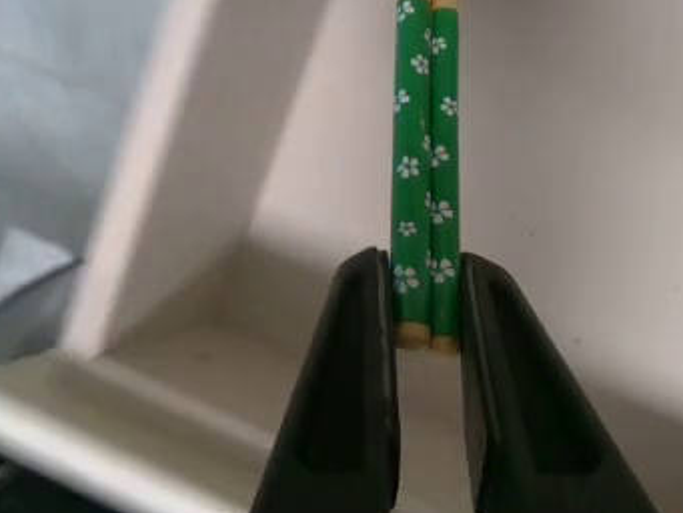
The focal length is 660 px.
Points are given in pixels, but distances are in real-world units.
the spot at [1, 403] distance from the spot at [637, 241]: 335 mm
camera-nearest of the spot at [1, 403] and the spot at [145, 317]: the spot at [1, 403]
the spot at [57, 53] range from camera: 848 mm
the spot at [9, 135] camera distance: 871 mm
